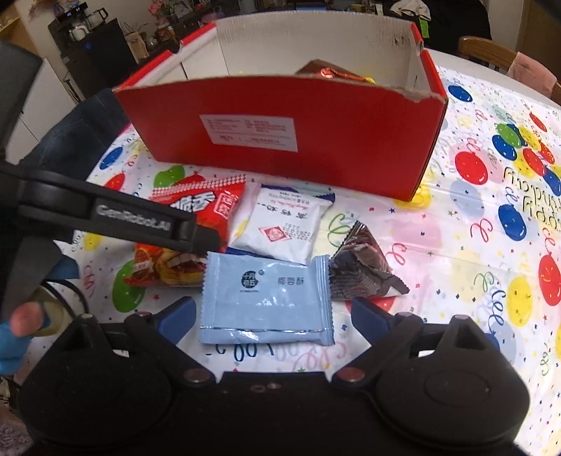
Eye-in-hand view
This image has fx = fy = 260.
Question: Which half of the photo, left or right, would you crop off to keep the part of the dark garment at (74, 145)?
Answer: Right.

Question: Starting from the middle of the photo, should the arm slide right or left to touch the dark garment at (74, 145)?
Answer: Left.

